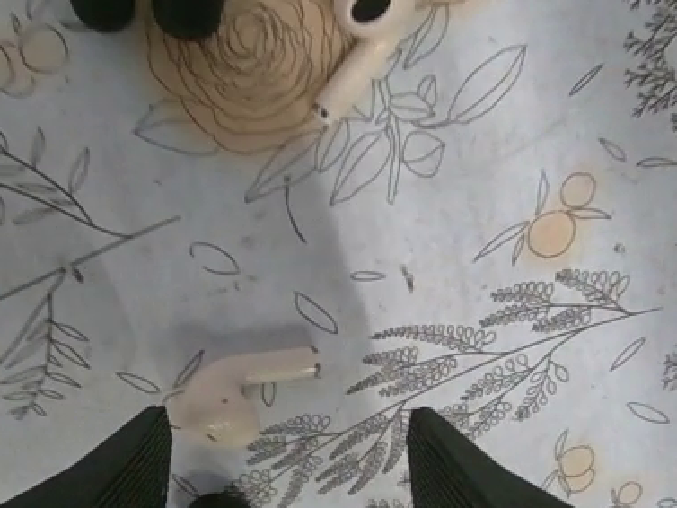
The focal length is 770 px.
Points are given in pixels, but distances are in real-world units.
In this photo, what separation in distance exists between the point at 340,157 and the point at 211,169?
0.085 ft

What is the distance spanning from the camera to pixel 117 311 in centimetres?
15.3

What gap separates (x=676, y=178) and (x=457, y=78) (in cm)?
5.9

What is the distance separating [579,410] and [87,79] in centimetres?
13.4

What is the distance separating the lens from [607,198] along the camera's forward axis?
0.577 ft

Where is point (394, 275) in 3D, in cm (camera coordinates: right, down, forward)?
(1.2, 0.5, 16.7)

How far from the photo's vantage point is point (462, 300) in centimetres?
17.3

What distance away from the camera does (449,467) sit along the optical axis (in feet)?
0.352

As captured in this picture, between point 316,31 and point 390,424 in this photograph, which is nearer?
point 316,31

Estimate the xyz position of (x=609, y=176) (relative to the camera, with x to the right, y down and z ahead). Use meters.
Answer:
(0.059, -0.017, 0.175)

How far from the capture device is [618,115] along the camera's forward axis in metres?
0.172

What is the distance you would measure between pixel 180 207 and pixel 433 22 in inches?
2.42

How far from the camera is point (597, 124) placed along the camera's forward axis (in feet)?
0.560

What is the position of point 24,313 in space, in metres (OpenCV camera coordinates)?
(-0.062, 0.012, 0.148)

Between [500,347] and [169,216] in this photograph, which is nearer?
[169,216]

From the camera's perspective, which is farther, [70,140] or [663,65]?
[663,65]

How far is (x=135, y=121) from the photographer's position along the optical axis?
146 mm

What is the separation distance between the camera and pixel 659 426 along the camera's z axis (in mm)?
196

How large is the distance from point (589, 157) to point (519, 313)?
37 millimetres

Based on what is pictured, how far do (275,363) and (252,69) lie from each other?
6.0cm

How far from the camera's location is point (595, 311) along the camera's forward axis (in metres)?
0.182
